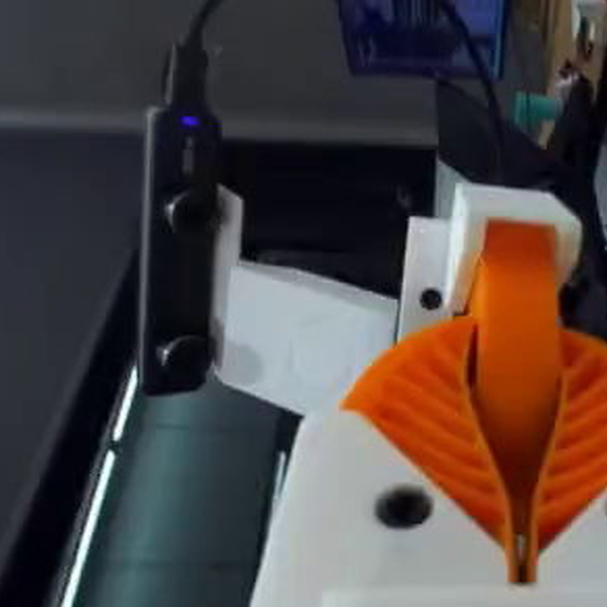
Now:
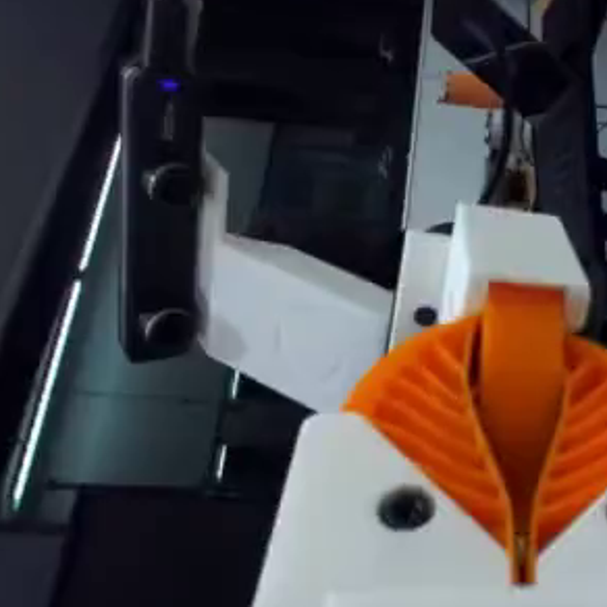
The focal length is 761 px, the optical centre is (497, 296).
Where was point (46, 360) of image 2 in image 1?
[78, 524]
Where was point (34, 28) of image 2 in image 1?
[75, 204]
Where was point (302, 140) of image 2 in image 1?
hidden
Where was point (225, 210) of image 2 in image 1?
[228, 243]
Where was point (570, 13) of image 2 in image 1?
[570, 135]
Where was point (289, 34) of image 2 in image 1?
[312, 191]
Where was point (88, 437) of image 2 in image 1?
[119, 604]
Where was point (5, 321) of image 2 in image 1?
[39, 484]
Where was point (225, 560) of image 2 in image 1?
out of view
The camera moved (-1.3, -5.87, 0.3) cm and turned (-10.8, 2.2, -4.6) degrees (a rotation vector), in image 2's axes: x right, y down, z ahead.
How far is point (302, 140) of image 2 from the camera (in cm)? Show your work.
Match in image 1: hidden, so can't triangulate
Estimated depth ~ 358.1 cm
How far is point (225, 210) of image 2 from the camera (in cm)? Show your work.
Match in image 1: (228, 243)
Lens distortion: small
Corrected for the turn = (228, 243) rotated by (10.8, -2.2, 4.6) degrees = (196, 69)
Parallax in y = 69 - 210 = -141 px
Pixels from centre = 69 - 296 = -227 px
Depth = (focal length * move down - pixels from centre * move ahead) / parallax = (761 * (-5.87) - (-227) * 0.3) / (-141) = (-4467.07 - (-68.1)) / (-141) = -4398.97 / (-141) = 31.2 cm
